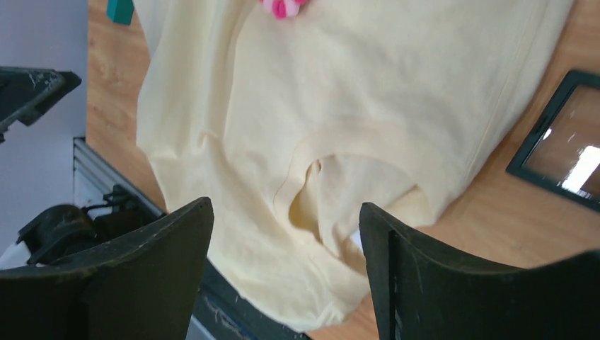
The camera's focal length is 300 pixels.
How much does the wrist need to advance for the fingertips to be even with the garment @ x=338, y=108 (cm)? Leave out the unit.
13.5
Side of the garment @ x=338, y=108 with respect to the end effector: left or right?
right
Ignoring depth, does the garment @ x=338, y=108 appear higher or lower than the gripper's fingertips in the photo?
higher
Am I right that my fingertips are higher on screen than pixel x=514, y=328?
yes
